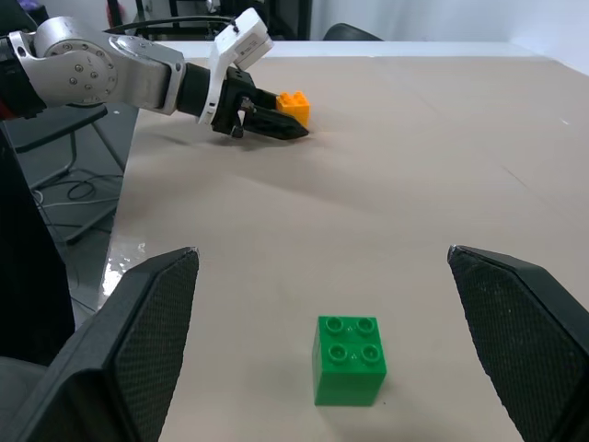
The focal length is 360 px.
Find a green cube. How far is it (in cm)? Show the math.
Location: (348, 356)
Opposite edges: (349, 317), (349, 405)
Size in pixels = 405 - 317 = 88 px
True size: about 4.8 cm
Distance from the camera = focal length * true size / size in pixels = 360 * 4.8 / 88 = 19.6 cm
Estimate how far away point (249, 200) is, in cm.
33.4
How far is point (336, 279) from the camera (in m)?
0.263
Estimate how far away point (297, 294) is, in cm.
25.1
